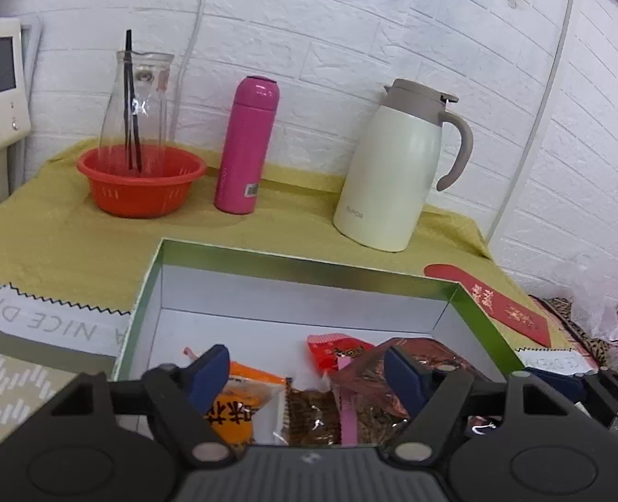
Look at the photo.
**Question:** Give me the range from the camera to the spot at <159, 323>. Tell me briefly.
**Answer:** 26.1 centimetres or so.

**Question:** Compute the depth difference, the spot at <468, 181> minus the spot at <326, 35>. Tell me briefly.
**Answer:** The spot at <468, 181> sits 16.1 centimetres further back.

**Question:** What is the distance between the camera and the spot at <194, 217>? Tell me briefly.
**Answer:** Roughly 45.7 centimetres from the viewpoint.

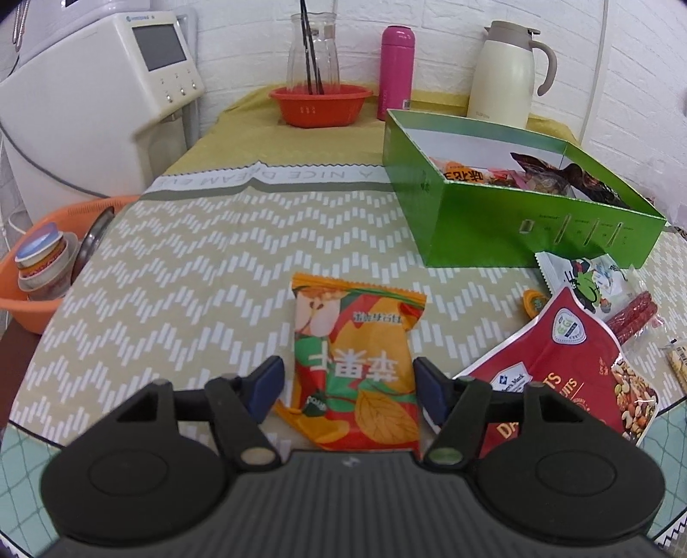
**Question:** Give me the range from the camera to the spot at <92, 397>. Tell me briefly.
**Answer:** 13.4 centimetres or so.

**Question:** What is the distance between the camera and the spot at <363, 241>? Tell me briefly.
**Answer:** Roughly 25.2 centimetres from the viewpoint.

